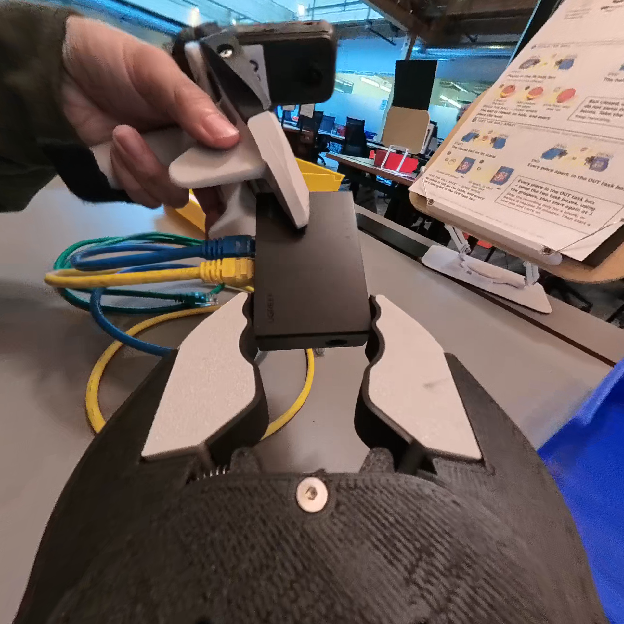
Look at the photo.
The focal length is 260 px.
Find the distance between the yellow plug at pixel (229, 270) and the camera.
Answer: Approximately 13.6 cm
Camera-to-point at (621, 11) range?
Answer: Approximately 36.2 cm
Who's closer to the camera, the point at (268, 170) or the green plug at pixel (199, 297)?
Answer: The point at (268, 170)
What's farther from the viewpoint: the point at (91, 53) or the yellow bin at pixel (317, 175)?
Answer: The yellow bin at pixel (317, 175)
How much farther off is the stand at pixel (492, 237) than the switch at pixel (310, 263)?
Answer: Approximately 25.6 cm
